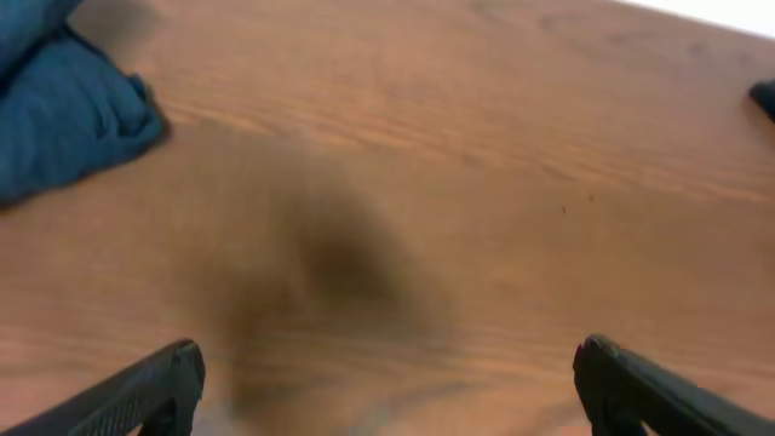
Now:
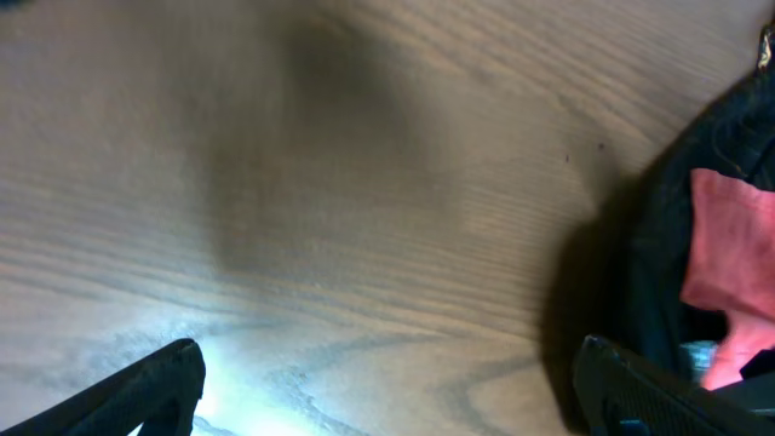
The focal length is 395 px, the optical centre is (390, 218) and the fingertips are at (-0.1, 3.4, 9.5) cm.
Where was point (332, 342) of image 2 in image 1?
[389, 396]
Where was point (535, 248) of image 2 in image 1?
[562, 288]
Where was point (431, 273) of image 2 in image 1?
[470, 320]
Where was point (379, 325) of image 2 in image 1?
[432, 375]
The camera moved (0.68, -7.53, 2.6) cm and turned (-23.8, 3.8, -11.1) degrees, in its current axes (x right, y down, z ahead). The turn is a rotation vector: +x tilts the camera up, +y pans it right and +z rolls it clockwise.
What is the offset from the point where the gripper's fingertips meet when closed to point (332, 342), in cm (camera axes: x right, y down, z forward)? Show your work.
Same point in image 1: (389, 396)
Lens distortion: small
With the camera's turn undone = (389, 396) rotated by (23.8, -3.8, 11.1) degrees = (348, 217)
Shift in y = 217 − 342 = -125 px
Pixels from centre = 217 − 218 = -1 px
Depth = (focal length × move down − pixels from centre × move ahead) / shift = (395 × (-7.53) − (-1) × 2.6) / (-125) = (-2974.35 − (-2.6)) / (-125) = -2971.75 / (-125) = 23.8 cm
Right of the camera = (x − centre x) × depth / focal length = (332 − 390) × 23.8 / 395 = -3.5 cm
Down from the camera = (y − centre y) × depth / focal length = (342 − 218) × 23.8 / 395 = 7.5 cm
Offset = (right, down, depth) − fingertips = (-3.5, 7.5, 23.8) − (-0.1, 3.4, 9.5) = (-3.4, 4.1, 14.3) cm
Would the fingertips close on that exact spot? no
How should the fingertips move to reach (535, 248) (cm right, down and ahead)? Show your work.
Same point in image 1: (562, 288)
Lens distortion: small
With the camera's turn undone = (562, 288) rotated by (23.8, -3.8, 11.1) degrees = (531, 152)
Shift in y = 152 − 248 = -96 px
Pixels from centre = 152 − 218 = -66 px
Depth = (focal length × move down − pixels from centre × move ahead) / shift = (395 × (-7.53) − (-66) × 2.6) / (-96) = (-2974.35 − (-171.6)) / (-96) = -2802.75 / (-96) = 29.2 cm
Right of the camera = (x − centre x) × depth / focal length = (535 − 390) × 29.2 / 395 = 10.7 cm
Down from the camera = (y − centre y) × depth / focal length = (248 − 218) × 29.2 / 395 = 2.2 cm
Offset = (right, down, depth) − fingertips = (10.7, 2.2, 29.2) − (-0.1, 3.4, 9.5) = (10.8, -1.2, 19.7) cm
Would the fingertips close on that exact spot? no
